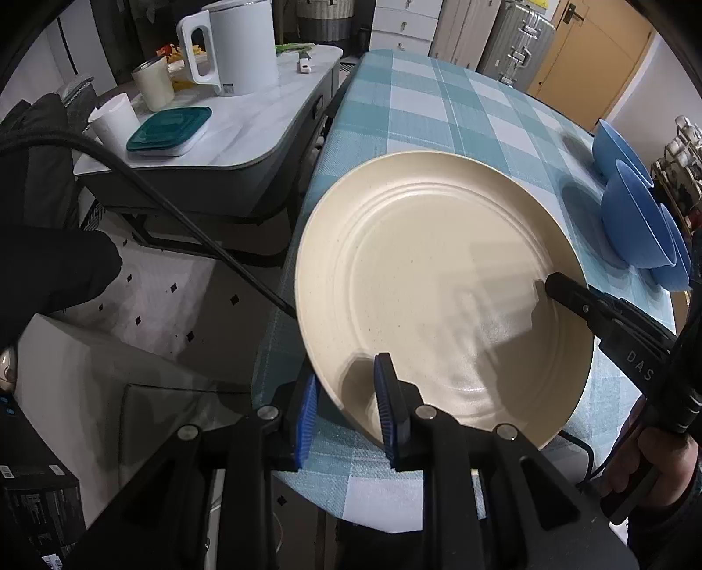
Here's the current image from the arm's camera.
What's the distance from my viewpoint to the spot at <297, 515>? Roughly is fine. 18 inches
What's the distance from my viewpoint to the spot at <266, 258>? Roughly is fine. 25 inches
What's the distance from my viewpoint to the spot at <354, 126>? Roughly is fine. 10 inches
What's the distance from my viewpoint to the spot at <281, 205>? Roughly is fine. 19 inches
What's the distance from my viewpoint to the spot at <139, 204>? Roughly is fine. 17 inches
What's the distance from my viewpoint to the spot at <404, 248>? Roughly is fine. 6 inches
